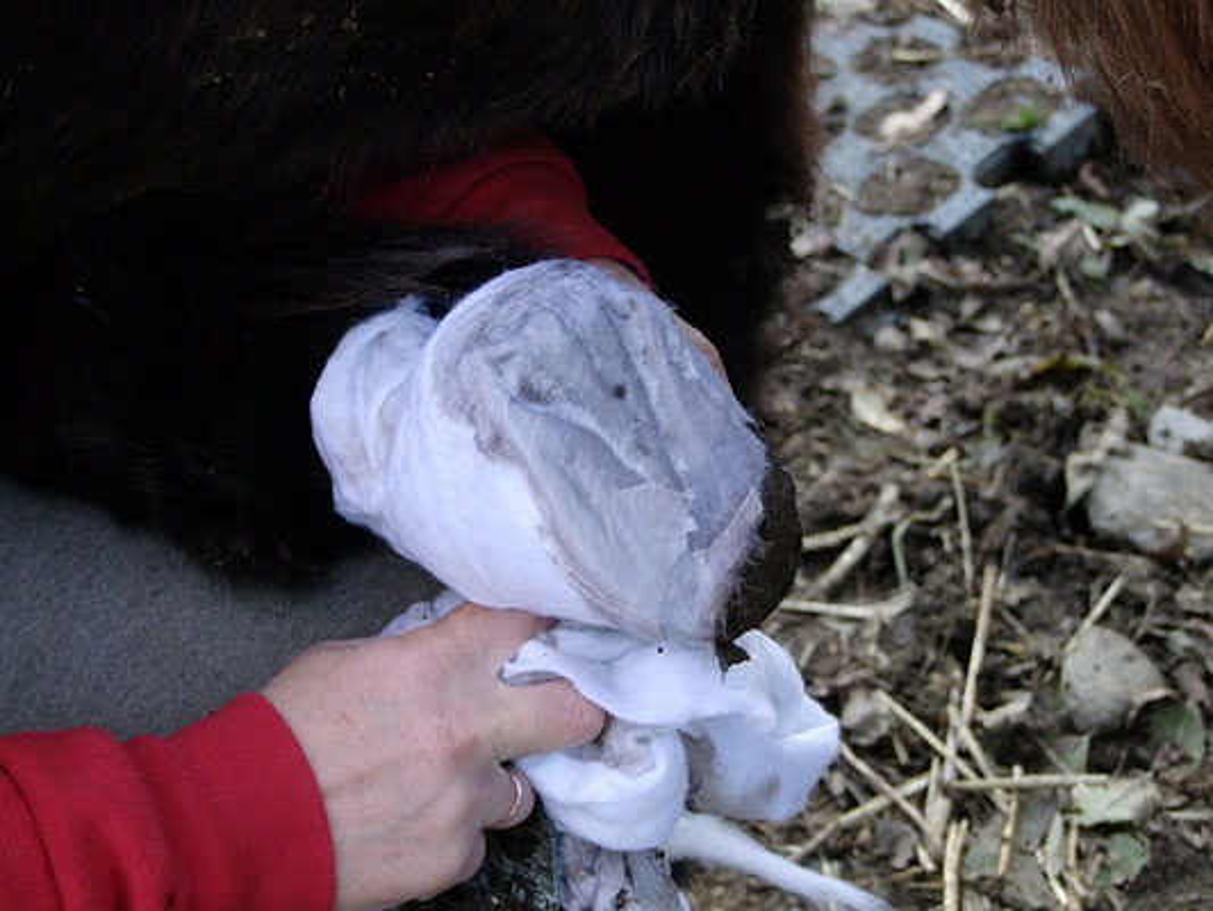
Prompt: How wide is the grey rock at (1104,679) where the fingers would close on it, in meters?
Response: approximately 0.07 m

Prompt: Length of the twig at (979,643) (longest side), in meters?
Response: approximately 0.11 m

